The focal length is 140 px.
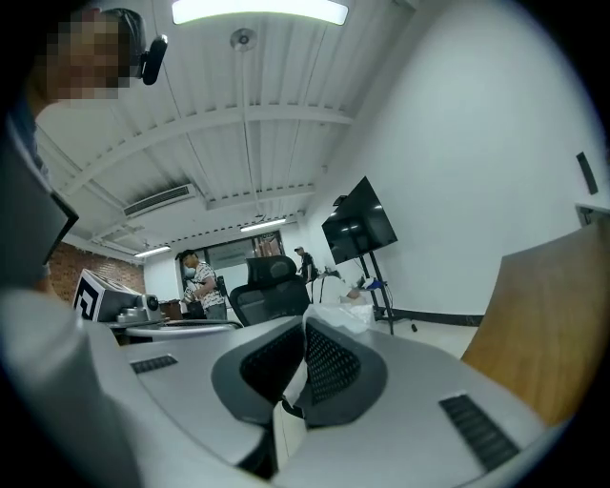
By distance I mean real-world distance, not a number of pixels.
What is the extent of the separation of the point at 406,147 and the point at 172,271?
18.743 feet

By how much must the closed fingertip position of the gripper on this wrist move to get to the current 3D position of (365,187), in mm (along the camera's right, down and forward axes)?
(599, -587, 1173)

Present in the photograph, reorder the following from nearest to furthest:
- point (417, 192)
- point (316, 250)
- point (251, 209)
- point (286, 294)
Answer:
point (286, 294)
point (417, 192)
point (251, 209)
point (316, 250)

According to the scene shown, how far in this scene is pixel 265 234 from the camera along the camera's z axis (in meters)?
4.17

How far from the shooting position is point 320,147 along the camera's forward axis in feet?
6.92

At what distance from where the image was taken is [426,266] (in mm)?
1163

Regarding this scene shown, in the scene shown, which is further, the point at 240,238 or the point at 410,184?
the point at 240,238

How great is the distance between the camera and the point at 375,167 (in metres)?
1.50

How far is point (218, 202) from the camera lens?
2.56 metres

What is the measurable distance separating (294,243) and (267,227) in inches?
36.64

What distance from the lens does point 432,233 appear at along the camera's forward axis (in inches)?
41.69

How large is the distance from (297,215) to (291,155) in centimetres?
216.1

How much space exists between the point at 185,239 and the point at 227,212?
186.8 cm

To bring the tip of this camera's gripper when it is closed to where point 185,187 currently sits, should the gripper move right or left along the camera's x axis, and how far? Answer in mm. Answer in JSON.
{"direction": "left", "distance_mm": 1734}

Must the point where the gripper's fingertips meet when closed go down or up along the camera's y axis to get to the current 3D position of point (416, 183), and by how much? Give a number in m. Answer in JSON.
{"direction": "up", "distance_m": 0.604}

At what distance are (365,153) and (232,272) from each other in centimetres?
412.1

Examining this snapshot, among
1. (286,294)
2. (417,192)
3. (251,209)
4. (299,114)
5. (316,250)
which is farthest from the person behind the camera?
(316,250)

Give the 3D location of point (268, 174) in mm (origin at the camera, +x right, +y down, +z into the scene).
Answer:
(-645, -1219, 2414)

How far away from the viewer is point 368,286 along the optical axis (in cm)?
145.3

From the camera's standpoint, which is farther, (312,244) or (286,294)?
(312,244)

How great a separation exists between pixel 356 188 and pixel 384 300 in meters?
1.29

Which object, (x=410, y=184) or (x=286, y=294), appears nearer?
(x=286, y=294)

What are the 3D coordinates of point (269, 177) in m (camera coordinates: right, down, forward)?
(-0.643, -1.196, 2.486)

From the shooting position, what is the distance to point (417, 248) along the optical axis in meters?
1.24

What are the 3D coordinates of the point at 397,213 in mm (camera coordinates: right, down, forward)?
(1014, -320, 1383)

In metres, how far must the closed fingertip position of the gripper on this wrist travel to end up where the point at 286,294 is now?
0.72

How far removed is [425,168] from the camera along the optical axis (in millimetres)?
956
